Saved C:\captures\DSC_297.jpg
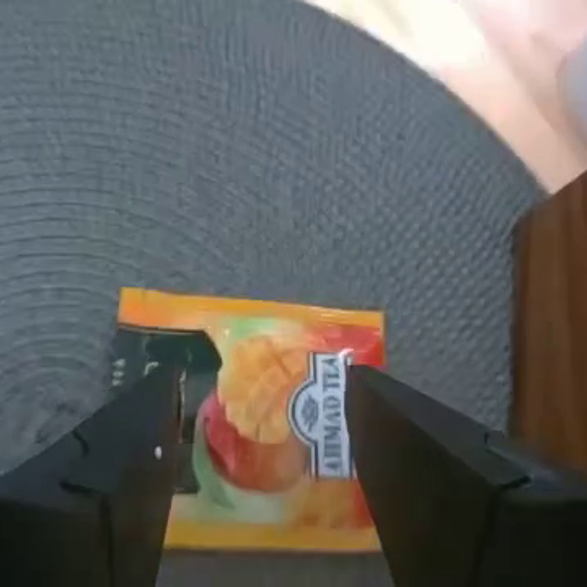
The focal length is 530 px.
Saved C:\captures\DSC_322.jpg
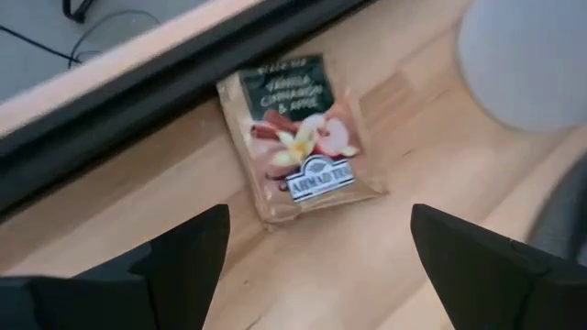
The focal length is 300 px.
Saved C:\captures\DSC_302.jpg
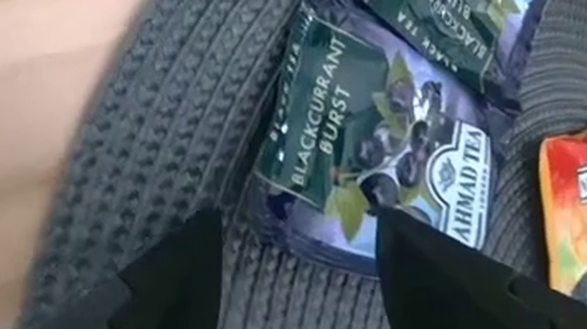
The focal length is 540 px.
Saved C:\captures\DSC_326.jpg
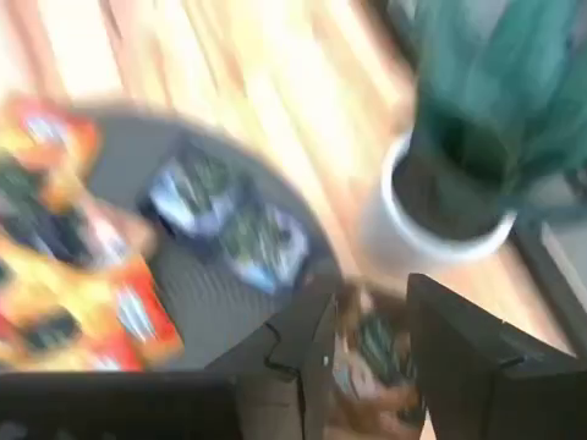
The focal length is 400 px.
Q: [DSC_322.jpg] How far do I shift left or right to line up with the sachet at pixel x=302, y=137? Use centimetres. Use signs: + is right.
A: -0.7
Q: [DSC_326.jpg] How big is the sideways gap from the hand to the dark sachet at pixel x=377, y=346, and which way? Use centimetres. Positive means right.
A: +1.1
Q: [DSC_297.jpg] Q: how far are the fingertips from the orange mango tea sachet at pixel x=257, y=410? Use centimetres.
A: 3.2
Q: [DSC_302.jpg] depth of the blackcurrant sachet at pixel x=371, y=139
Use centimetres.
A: 12.2
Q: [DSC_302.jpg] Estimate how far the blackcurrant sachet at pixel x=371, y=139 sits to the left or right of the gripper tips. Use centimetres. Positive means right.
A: +1.7
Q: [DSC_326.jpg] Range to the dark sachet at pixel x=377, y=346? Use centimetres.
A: 22.2
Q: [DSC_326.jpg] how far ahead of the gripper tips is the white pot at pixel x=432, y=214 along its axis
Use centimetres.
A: 14.5
